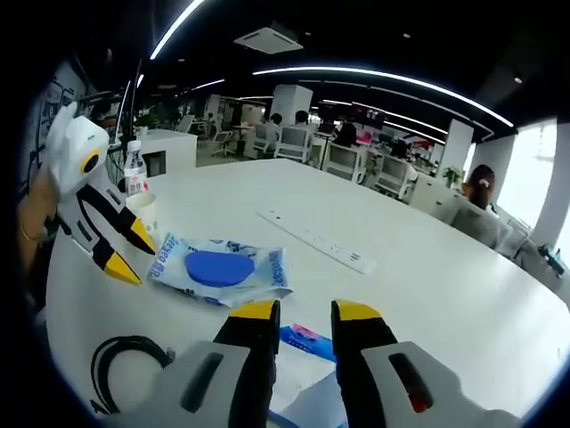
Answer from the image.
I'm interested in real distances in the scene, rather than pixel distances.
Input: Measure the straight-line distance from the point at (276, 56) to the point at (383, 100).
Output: 2.98 metres
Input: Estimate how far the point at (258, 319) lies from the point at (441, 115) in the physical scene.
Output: 5.81 metres
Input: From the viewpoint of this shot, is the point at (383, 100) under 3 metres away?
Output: No
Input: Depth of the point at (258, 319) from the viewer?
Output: 0.08 metres
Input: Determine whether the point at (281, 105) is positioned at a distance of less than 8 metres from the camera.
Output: Yes
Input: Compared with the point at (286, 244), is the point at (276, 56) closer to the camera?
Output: No
